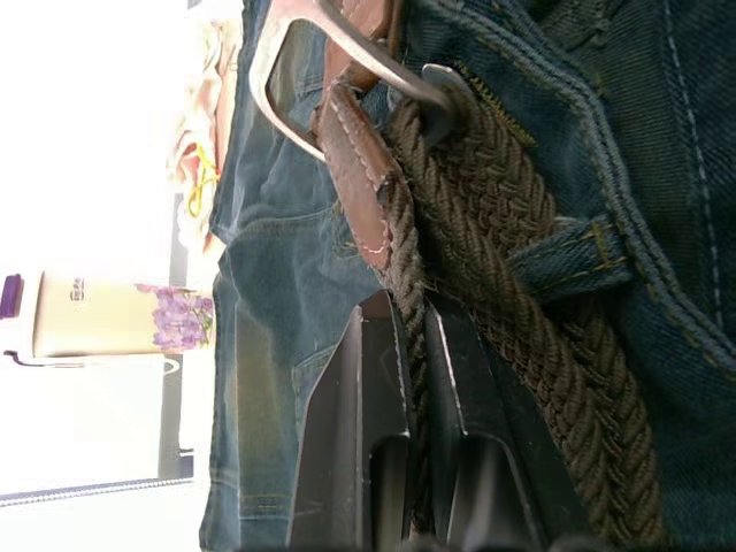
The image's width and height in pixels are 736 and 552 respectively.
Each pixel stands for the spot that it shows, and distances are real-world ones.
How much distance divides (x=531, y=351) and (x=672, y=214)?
0.039 metres

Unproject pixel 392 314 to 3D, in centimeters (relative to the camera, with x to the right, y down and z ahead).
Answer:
(0.4, 0.6, 7.7)

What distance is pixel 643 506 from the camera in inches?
2.96

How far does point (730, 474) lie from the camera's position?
0.271 ft

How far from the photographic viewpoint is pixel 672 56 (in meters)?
0.092

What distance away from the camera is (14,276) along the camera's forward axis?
374mm

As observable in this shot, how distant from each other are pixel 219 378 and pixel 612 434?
0.373 metres

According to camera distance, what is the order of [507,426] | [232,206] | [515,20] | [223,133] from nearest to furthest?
[507,426] < [515,20] < [232,206] < [223,133]

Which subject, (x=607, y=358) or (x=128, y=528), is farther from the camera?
(x=128, y=528)

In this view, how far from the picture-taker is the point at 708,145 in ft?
0.285

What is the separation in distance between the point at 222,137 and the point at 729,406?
21.14 inches

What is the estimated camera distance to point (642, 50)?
0.314 feet

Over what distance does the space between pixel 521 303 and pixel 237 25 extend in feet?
1.882

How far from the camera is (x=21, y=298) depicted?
36.8cm

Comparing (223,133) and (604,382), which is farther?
(223,133)

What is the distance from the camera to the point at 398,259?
0.263 ft

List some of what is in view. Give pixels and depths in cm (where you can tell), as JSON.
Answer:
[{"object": "belt", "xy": [506, 229], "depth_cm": 9.6}, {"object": "buckle", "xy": [334, 56]}]

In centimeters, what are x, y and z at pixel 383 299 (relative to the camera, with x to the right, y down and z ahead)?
(0.3, 0.4, 8.0)
